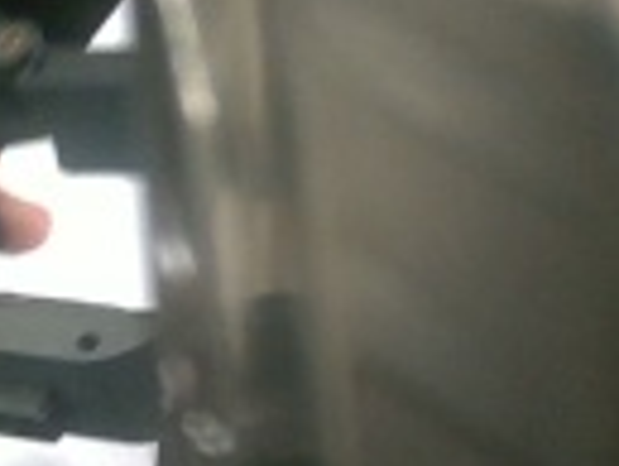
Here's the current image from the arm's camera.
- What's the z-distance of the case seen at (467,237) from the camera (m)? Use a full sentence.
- The case seen at (467,237) sits 0.046 m from the camera.
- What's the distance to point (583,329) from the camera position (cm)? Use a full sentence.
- Measured from the camera, point (583,329) is 4.7 cm away.
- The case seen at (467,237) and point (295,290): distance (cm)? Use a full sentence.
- The Euclidean distance from the case seen at (467,237) to point (295,290) measures 0.8 cm.
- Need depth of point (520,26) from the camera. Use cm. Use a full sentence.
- Point (520,26) lies at roughly 4.8 cm from the camera.
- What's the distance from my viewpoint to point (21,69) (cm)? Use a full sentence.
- Looking through the camera, point (21,69) is about 19.0 cm away.
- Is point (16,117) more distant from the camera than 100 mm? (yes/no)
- Yes.
